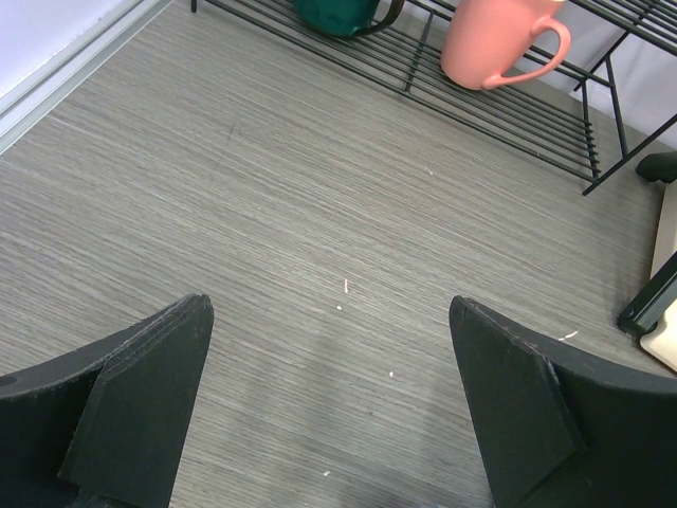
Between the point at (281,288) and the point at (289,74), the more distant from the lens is the point at (289,74).
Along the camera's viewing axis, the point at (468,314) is 13.3 centimeters out.
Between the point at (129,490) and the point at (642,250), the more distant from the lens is the point at (642,250).
